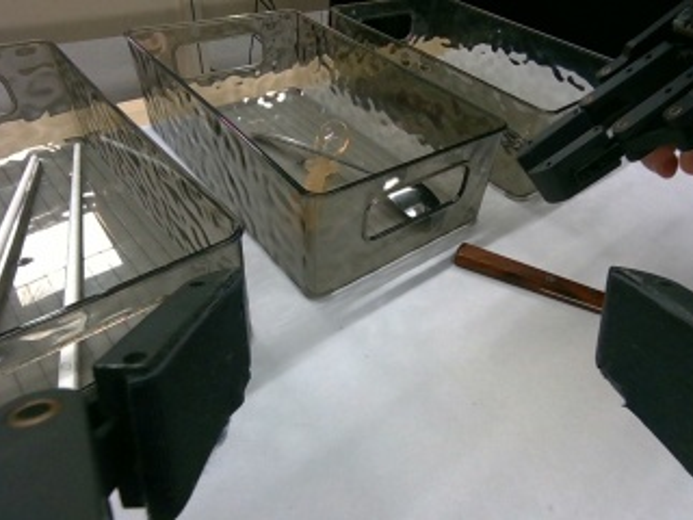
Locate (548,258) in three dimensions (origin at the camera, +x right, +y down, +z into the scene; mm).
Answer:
(142, -1, 317)

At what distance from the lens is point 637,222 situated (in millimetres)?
354

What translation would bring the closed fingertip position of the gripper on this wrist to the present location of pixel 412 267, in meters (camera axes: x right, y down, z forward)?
(0.024, -0.003, 0.192)

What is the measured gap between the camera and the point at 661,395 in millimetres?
74

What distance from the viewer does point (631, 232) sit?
342 mm

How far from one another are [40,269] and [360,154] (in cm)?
24.0

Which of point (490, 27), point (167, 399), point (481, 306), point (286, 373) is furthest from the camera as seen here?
point (490, 27)

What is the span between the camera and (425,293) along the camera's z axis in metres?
0.29

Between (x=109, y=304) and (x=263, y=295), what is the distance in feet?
0.35

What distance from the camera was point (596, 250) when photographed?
1.070 ft

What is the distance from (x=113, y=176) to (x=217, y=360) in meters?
0.31

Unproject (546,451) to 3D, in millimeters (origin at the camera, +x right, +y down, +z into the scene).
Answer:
(96, 91, 215)

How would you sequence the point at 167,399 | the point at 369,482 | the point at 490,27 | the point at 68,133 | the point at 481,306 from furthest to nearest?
the point at 490,27, the point at 68,133, the point at 481,306, the point at 369,482, the point at 167,399

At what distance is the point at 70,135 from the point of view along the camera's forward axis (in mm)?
385

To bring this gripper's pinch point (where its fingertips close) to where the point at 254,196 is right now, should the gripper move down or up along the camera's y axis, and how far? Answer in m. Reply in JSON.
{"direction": "up", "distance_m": 0.045}

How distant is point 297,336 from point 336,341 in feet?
0.07

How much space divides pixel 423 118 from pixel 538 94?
189mm

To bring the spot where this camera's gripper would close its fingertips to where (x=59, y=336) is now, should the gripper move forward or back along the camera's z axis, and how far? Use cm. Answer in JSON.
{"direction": "forward", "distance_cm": 6.4}

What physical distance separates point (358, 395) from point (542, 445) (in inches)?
3.63

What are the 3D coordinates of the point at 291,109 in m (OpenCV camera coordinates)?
(-0.051, -0.144, 0.455)

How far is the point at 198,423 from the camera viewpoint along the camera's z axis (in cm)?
7.8

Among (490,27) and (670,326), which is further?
(490,27)

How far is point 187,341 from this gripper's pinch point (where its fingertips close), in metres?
0.06

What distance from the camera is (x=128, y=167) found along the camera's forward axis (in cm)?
31.8

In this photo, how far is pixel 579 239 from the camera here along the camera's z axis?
1.094 feet

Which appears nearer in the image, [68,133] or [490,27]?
[68,133]

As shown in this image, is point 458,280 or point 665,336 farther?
point 458,280
